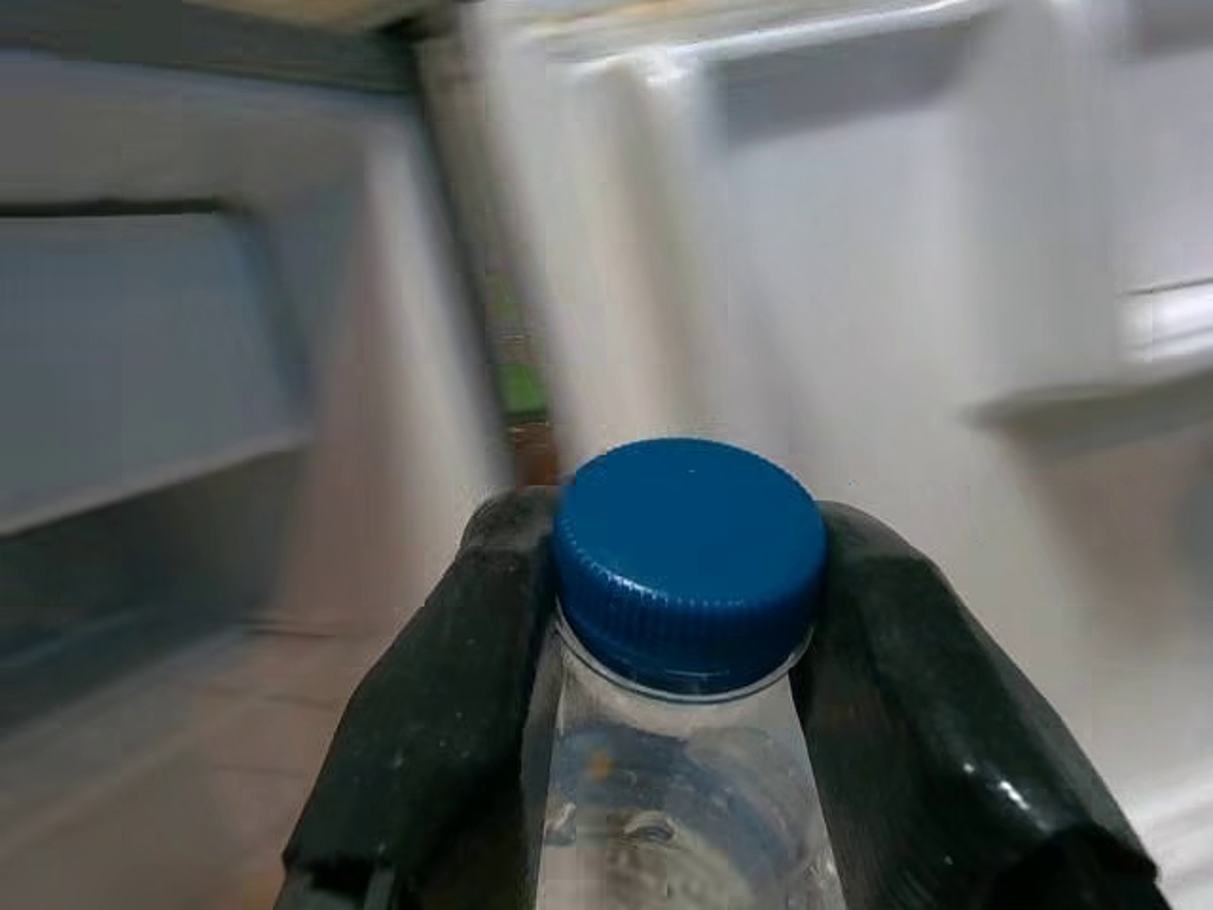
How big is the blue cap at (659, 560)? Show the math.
Physical size ≈ 2.6 cm
Endpoints: (554, 539), (816, 592)
Apparent size = sqrt((816 - 554)^2 + (592 - 539)^2) = 267 px
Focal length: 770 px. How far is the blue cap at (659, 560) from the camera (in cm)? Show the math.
Depth = focal length * physical size / apparent size = 770 * 2.6 / 267 = 7.5 cm
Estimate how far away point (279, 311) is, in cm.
38.6
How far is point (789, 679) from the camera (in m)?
0.085
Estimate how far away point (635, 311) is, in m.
0.276
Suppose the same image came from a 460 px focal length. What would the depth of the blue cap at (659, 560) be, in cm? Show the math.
Depth = focal length * physical size / apparent size = 460 * 2.6 / 267 = 4.5 cm
